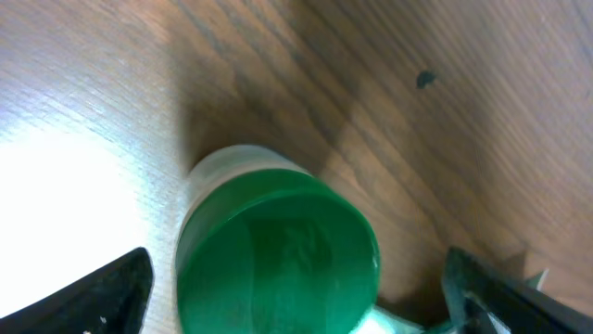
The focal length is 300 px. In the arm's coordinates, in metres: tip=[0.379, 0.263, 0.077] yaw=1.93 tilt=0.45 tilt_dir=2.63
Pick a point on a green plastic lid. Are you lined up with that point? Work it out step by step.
Green plastic lid: pixel (276, 260)
Where the gripper would land: (293, 276)
Gap right in the picture ≈ -0.006 m
Gap up in the picture ≈ 0.007 m
Picture right, in the arm's axes = (cos(yaw), sin(yaw)) = (cos(1.93), sin(1.93)) = (-0.352, 0.936)
Picture up, in the arm's axes = (-sin(yaw), cos(yaw)) = (-0.936, -0.352)
Move = gap right * picture right + gap up * picture up = -0.006 * (-0.352, 0.936) + 0.007 * (-0.936, -0.352) = (-0.004, -0.008) m
New position = tip + move = (0.379, 0.263) + (-0.004, -0.008) = (0.375, 0.255) m
Distance to move = sqrt((-0.004)^2 + (-0.008)^2) = 0.009 m
Lined up (within 0.02 m)? 0.009 < 0.02, so yes
